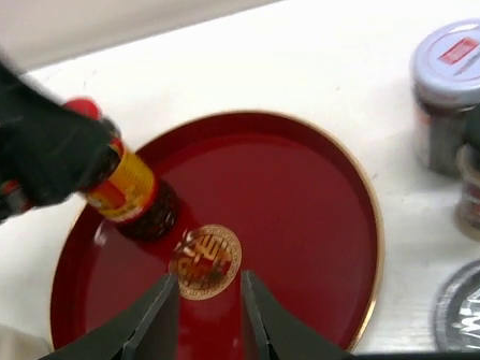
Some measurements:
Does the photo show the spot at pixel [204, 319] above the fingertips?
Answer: no
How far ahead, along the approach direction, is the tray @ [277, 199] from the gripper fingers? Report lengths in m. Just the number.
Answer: 0.178
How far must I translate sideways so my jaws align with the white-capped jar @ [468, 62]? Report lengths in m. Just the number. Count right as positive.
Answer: +0.156
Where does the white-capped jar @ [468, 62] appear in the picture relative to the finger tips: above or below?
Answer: above
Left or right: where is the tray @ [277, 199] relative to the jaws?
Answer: right
